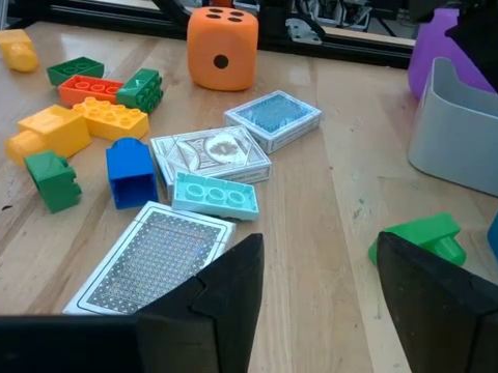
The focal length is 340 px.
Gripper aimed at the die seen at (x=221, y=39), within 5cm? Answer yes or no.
no

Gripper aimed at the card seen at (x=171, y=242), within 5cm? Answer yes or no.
no

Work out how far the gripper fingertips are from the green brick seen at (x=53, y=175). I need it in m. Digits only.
0.213

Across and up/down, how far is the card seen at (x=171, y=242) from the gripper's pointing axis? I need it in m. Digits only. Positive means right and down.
[-0.087, 0.055]

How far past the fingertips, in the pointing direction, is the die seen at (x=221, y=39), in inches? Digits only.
12.5

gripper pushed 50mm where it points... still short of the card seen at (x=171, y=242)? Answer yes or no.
yes

